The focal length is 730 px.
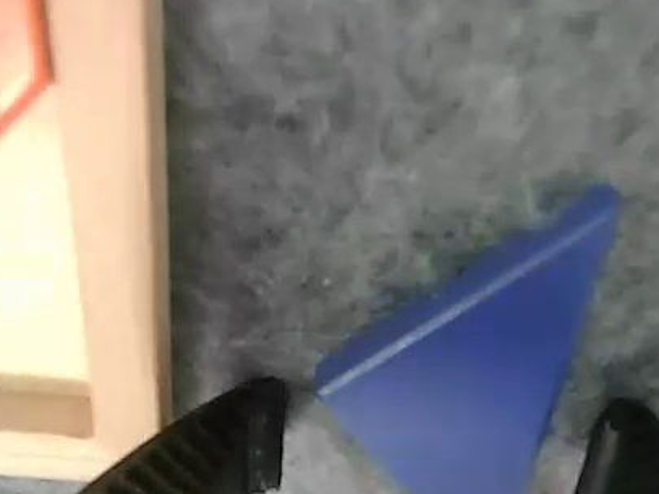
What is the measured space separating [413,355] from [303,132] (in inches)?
1.38

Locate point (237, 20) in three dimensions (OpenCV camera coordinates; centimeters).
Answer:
(-1.1, -2.7, 8.8)

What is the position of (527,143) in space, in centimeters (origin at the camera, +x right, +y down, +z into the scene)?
(2.5, -1.3, 9.4)

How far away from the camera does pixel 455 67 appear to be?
0.295ft

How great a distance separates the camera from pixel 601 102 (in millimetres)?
92

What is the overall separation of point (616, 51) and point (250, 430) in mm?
71

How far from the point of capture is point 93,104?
0.086m

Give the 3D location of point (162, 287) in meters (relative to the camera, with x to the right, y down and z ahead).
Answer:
(-0.023, 0.006, 0.099)

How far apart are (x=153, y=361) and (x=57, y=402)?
2.1 cm

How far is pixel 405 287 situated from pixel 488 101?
2.9 cm

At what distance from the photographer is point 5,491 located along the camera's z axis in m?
0.125

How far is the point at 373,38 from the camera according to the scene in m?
0.088

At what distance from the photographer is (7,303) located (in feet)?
0.341

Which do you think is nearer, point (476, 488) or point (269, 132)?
point (269, 132)

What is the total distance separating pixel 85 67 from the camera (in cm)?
8.5

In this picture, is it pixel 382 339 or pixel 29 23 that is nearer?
pixel 29 23

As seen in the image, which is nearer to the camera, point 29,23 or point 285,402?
point 29,23

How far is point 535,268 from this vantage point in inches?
3.79

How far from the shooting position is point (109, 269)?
0.093 metres

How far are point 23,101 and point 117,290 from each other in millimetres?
26

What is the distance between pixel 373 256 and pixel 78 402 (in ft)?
0.167
